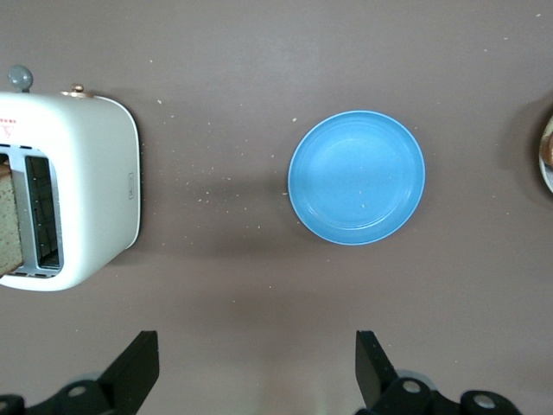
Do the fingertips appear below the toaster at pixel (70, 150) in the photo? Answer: Yep
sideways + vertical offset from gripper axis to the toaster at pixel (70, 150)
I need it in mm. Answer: Left: 207 mm, then up: 108 mm
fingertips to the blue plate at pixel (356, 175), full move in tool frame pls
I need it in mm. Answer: Right: 125 mm, then up: 86 mm, then forward: 348 mm
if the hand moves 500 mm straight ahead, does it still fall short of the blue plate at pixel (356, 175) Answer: Nope
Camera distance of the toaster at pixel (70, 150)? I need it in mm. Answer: About 345 mm
